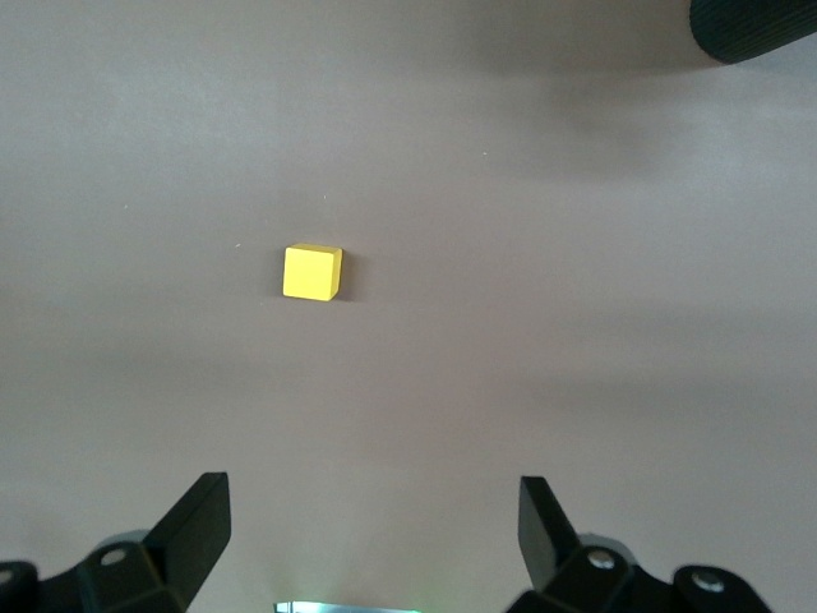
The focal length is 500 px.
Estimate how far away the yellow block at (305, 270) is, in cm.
50.0
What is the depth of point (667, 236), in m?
0.517
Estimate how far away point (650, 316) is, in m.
0.538
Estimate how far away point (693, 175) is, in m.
0.501
